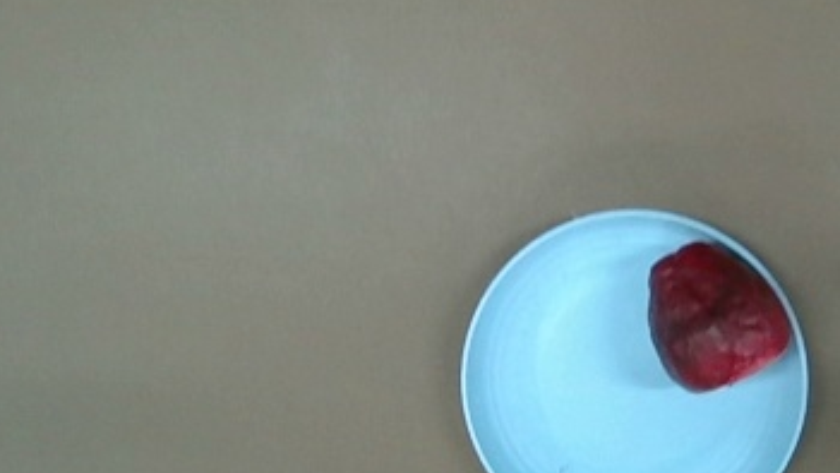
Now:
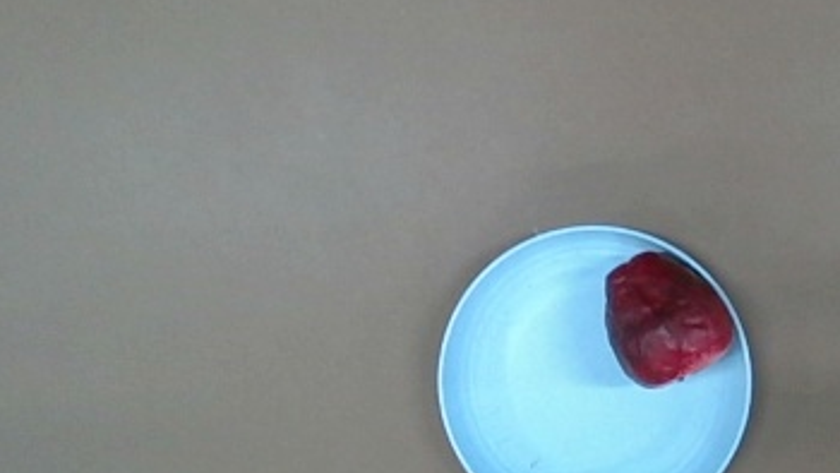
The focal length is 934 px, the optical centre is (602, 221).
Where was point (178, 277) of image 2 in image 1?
[181, 253]
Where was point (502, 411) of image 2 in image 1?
[531, 411]
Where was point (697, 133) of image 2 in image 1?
[755, 110]
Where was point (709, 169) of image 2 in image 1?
[767, 150]
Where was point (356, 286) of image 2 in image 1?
[374, 269]
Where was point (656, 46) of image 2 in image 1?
[712, 12]
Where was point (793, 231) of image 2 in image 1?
out of view
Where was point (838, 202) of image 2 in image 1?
out of view
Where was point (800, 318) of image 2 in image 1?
out of view
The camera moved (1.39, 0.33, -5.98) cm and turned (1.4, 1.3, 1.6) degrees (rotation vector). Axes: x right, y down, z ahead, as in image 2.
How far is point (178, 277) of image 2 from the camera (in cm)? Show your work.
In image 1: (181, 253)
Lens distortion: small
With the camera's turn undone = (181, 253) rotated by (-1.4, -1.3, -1.6) degrees = (156, 289)
Disparity in x = 156 - 178 = -22 px
Pixels from centre = 156 - 602 = -446 px
Depth = (focal length × move right - pixels from centre × move ahead) / disparity = (934 × 1.39 - (-446) × (-5.98)) / (-22) = (1298.26 - 2667.08) / (-22) = -1368.82 / (-22) = 62.2 cm
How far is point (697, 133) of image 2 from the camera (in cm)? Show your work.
In image 1: (755, 110)
Lens distortion: small
With the camera's turn undone = (755, 110) rotated by (-1.4, -1.3, -1.6) degrees = (730, 130)
Disparity in x = 730 - 697 = 33 px
Pixels from centre = 730 - 602 = 128 px
Depth = (focal length × move right - pixels from centre × move ahead) / disparity = (934 × 1.39 - 128 × (-5.98)) / 33 = (1298.26 - (-765.44)) / 33 = 2063.7 / 33 = 62.5 cm
